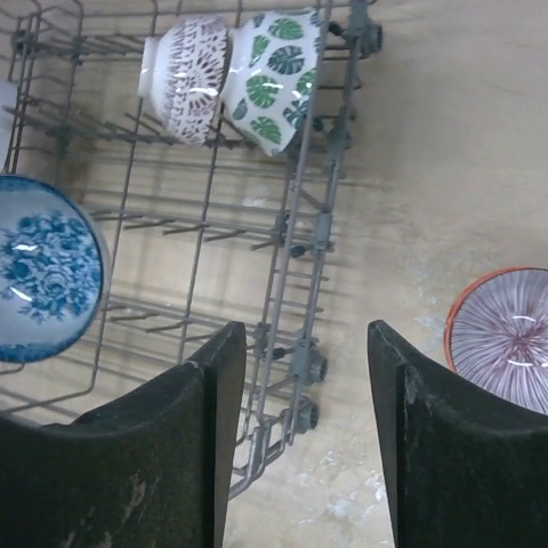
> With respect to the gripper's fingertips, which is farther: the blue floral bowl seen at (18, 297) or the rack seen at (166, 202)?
The rack.
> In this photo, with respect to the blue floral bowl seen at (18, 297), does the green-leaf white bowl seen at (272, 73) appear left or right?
Right.
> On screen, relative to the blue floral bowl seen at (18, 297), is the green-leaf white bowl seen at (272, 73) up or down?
Up.
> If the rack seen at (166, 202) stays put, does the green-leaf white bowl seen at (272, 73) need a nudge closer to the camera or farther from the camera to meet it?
Farther.
